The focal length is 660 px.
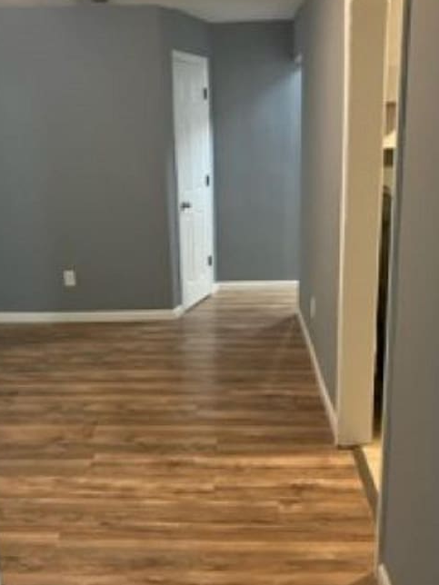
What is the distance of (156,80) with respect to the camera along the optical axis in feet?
15.7

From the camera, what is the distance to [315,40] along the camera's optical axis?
3.95 meters

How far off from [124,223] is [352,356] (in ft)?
8.38

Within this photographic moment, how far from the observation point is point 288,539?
7.92 feet

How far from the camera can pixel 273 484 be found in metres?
2.78

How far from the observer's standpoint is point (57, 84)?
15.7 ft

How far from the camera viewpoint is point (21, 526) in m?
2.51

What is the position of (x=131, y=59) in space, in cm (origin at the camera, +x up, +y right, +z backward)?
(167, -63, -474)

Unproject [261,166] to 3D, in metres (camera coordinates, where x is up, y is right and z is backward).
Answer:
(1.11, 0.37, -5.86)

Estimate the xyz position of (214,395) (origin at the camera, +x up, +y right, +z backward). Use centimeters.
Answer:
(-59, -3, -375)

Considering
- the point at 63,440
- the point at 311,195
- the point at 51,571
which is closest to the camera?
the point at 51,571

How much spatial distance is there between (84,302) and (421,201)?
12.7 ft

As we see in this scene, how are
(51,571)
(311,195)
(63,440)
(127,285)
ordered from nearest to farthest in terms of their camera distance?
1. (51,571)
2. (63,440)
3. (311,195)
4. (127,285)

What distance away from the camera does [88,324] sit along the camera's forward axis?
5.15 m

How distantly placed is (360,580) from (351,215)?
57.7 inches

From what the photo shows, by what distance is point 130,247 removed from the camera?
5.05m

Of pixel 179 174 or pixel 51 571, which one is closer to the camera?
pixel 51 571

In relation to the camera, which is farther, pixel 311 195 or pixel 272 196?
pixel 272 196

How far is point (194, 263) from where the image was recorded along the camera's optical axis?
5572 millimetres

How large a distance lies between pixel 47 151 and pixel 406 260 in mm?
3693

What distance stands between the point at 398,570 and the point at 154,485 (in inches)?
46.4

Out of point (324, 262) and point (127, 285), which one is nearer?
point (324, 262)

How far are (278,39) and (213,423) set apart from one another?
11.8ft
